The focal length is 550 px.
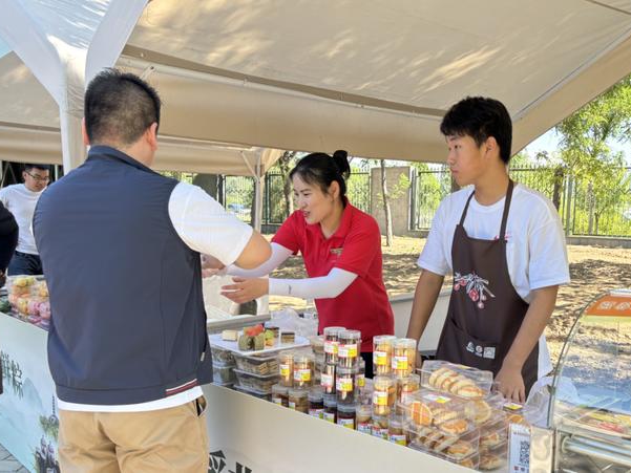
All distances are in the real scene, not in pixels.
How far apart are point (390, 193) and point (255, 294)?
13192 mm

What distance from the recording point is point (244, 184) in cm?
1631

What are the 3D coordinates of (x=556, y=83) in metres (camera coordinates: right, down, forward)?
(1.60, -1.02, 3.64)

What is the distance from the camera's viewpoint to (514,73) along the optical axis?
3396 mm

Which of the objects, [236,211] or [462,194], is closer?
[462,194]

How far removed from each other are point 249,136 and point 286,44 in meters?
0.83

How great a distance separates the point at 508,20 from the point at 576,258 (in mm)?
9165

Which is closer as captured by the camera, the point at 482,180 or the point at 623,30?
the point at 482,180

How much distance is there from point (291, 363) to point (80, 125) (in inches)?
54.1

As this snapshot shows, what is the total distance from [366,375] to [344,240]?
0.62 metres

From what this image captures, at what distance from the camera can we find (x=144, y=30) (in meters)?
2.39

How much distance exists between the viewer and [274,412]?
1.74 meters

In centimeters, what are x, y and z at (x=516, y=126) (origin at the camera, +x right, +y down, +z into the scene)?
(140, -77, 385)

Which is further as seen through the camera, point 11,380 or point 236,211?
point 236,211

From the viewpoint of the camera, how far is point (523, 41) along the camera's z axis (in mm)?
2998

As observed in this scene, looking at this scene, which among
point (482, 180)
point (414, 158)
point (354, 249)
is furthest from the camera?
point (414, 158)

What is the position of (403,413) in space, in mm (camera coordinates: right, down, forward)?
(236, 476, 1477)

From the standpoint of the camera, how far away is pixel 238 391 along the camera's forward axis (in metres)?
1.92

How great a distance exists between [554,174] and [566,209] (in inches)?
89.9

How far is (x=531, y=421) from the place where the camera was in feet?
4.47

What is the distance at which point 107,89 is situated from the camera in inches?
54.8

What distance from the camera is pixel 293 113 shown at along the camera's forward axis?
3487 mm

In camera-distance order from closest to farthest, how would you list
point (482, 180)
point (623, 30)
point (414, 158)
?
point (482, 180) < point (623, 30) < point (414, 158)
